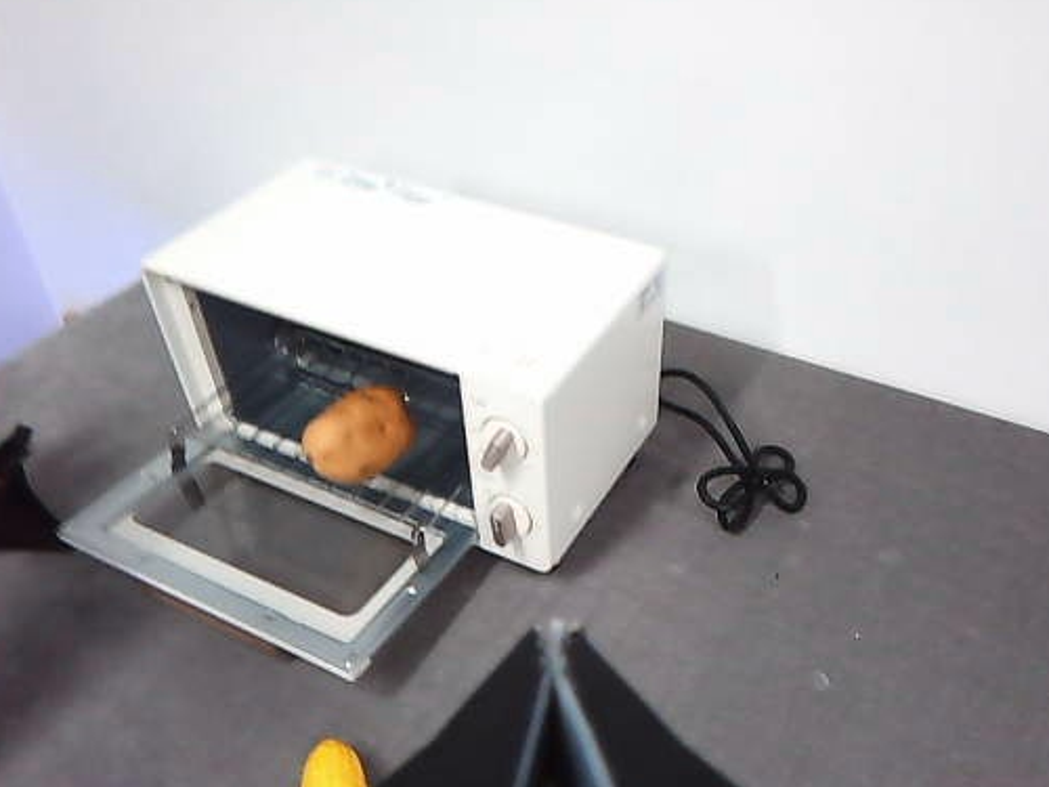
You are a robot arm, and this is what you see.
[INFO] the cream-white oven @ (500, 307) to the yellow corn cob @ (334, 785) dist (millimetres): 340
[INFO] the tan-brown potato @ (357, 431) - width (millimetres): 84
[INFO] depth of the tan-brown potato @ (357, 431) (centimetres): 69
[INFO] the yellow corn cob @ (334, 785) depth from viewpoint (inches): 23
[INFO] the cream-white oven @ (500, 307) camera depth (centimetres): 68
